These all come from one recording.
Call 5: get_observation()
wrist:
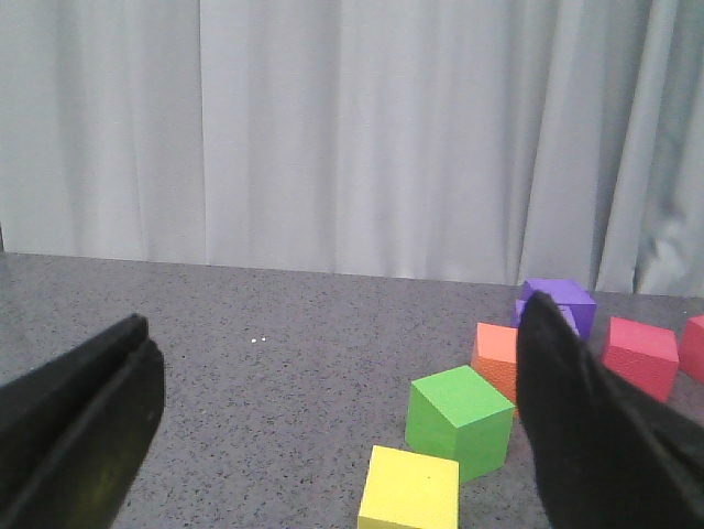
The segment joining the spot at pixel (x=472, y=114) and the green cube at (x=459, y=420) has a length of 40.8 cm.
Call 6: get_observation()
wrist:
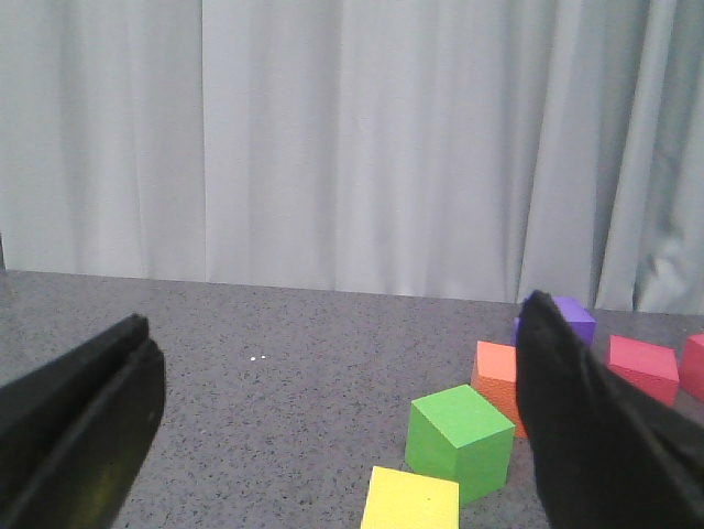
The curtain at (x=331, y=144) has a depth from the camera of 71.1 cm.
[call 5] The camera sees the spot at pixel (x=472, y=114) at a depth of 68.5 cm.
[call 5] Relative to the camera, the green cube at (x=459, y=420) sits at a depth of 41.2 cm.
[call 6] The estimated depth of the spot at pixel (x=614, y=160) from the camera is 69.9 cm.
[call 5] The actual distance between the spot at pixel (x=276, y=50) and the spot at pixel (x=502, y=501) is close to 55.2 cm.
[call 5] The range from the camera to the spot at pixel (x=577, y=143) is 67.7 cm.
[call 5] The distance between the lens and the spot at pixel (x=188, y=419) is 48.8 cm.
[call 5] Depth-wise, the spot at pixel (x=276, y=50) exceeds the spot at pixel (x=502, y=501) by 25.7 cm.
